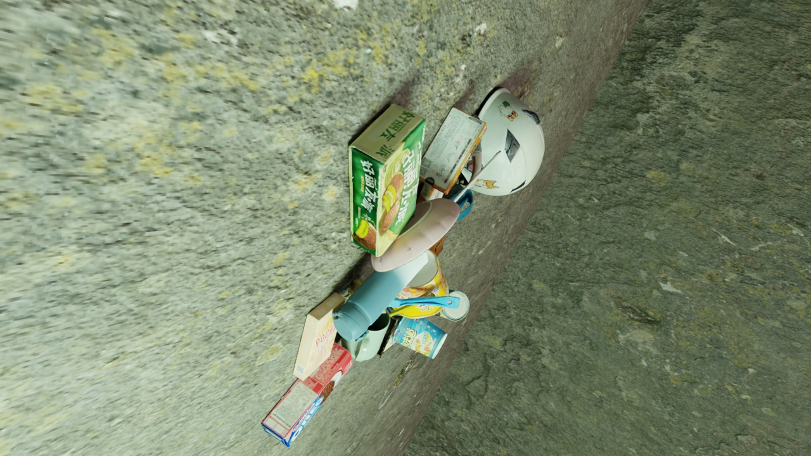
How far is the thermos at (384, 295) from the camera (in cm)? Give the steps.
Opposite edges: (425, 252), (344, 339)
Actual span across the view: about 21.6 cm
Span in pixels = sqrt((425 - 344)^2 + (339 - 252)^2) = 119 px
Focal length: about 580 px
Depth = focal length * actual span / span in pixels = 580 * 21.6 / 119 = 105.3 cm
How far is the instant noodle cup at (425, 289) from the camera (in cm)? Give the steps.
Opposite edges: (436, 255), (392, 316)
Actual span across the view: about 16.3 cm
Span in pixels = sqrt((436 - 392)^2 + (316 - 255)^2) = 75 px
Depth = focal length * actual span / span in pixels = 580 * 16.3 / 75 = 126.1 cm
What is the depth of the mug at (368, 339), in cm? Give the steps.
Opposite edges: (342, 346), (389, 315)
Actual span across the view: about 11.4 cm
Span in pixels = sqrt((389 - 342)^2 + (346 - 315)^2) = 56 px
Depth = focal length * actual span / span in pixels = 580 * 11.4 / 56 = 118.1 cm
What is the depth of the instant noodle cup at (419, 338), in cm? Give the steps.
Opposite edges: (398, 324), (442, 344)
Actual span across the view: about 11.9 cm
Span in pixels = sqrt((442 - 398)^2 + (344 - 324)^2) = 48 px
Depth = focal length * actual span / span in pixels = 580 * 11.9 / 48 = 143.8 cm
